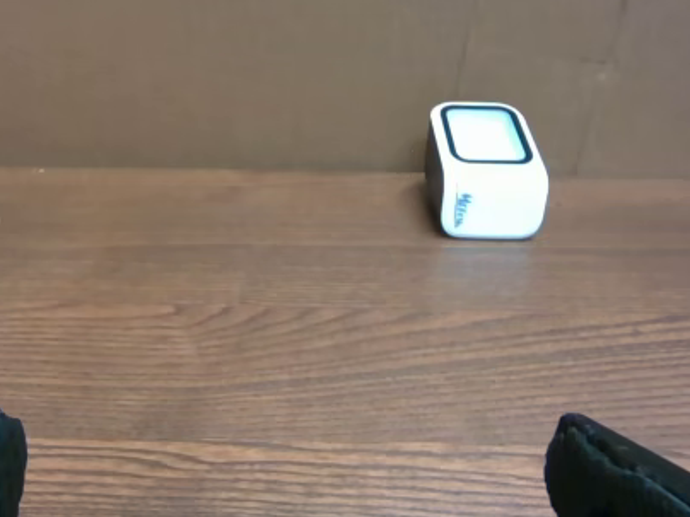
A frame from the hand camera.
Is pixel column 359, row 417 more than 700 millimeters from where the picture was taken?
no
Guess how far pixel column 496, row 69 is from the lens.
Roughly 593 millimeters from the viewpoint.
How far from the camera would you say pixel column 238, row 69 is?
Roughly 582 millimeters from the viewpoint.
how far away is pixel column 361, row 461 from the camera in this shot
Pixel column 361, row 461 sits about 299 millimeters away.
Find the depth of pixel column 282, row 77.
Estimated at 588 millimeters.
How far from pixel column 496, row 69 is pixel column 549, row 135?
Somewhere around 99 millimeters.
